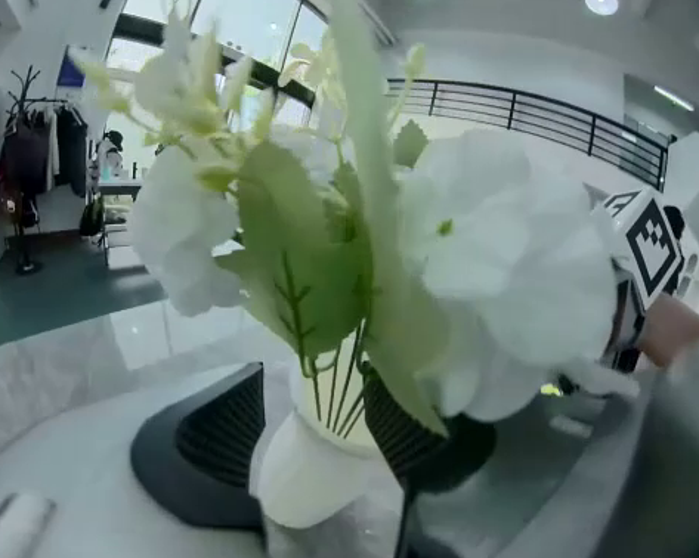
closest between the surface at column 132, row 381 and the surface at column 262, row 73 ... the surface at column 132, row 381
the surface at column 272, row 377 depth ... 1.2 feet
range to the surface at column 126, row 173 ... 4.6 feet
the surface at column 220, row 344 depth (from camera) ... 1.3 feet
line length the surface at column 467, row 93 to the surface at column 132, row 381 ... 17.5 feet
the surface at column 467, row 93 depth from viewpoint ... 10.5 feet
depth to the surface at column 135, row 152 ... 5.6 feet
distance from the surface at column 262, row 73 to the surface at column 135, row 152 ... 7.4 feet
